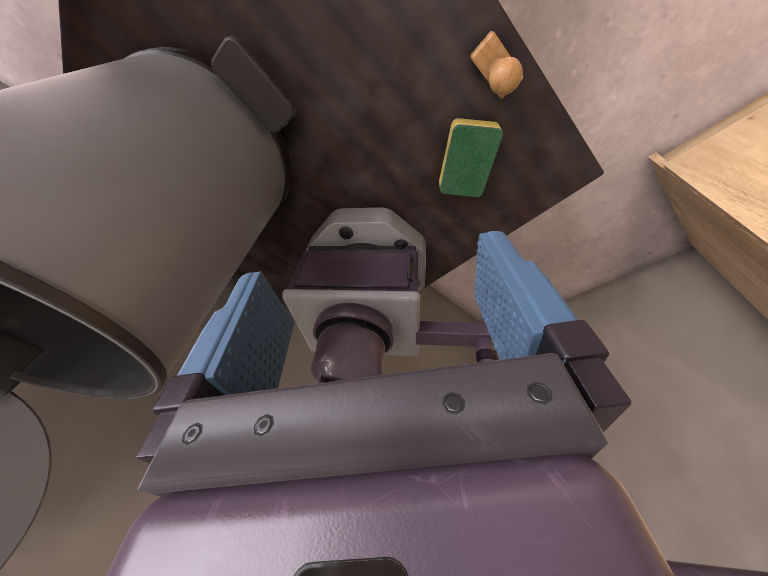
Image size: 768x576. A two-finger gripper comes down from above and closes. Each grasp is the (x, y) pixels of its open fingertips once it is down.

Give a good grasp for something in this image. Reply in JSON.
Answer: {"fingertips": [[437, 153], [496, 159]]}

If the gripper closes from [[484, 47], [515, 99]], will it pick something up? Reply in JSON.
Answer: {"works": true}

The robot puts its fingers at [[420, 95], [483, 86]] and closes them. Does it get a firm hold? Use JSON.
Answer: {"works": false, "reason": "finger_hits_object"}

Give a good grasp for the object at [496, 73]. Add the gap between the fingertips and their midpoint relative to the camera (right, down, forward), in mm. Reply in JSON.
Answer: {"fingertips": [[482, 95], [523, 46]], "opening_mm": 52, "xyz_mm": [127, -232, 296]}

